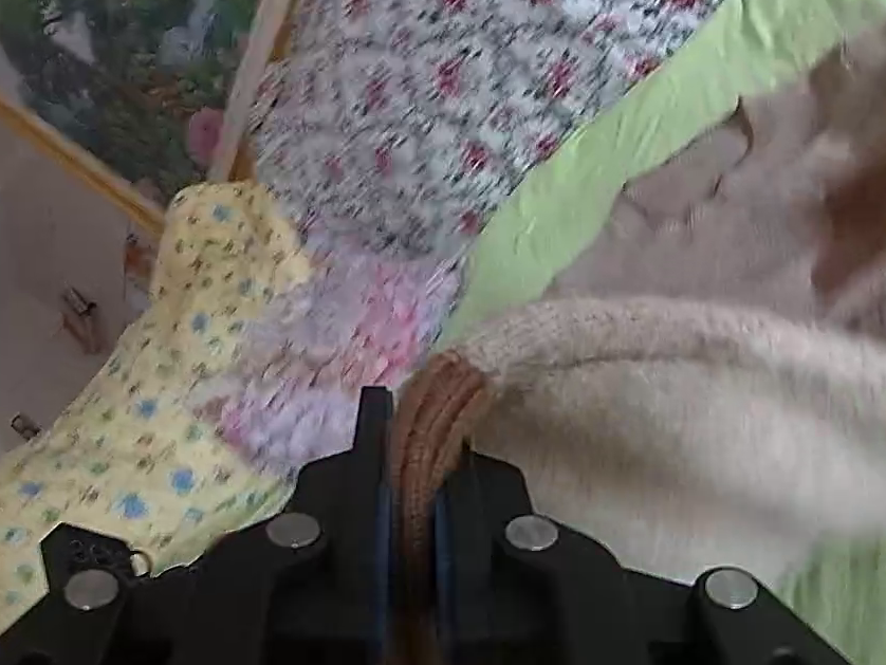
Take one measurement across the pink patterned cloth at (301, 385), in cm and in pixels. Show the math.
Actual size ≈ 35.5 cm
Endpoints: (246, 457), (398, 260)
Apparent size = √((398 − 246)² + (457 − 260)²) = 249 px
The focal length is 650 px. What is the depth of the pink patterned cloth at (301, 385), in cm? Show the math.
Depth = focal length × actual size / apparent size = 650 × 35.5 / 249 = 92.7 cm
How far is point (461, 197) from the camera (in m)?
0.879
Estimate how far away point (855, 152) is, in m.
0.317
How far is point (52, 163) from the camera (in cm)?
183.1
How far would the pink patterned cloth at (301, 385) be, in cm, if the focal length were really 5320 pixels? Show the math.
Depth = focal length × actual size / apparent size = 5320 × 35.5 / 249 = 758.5 cm
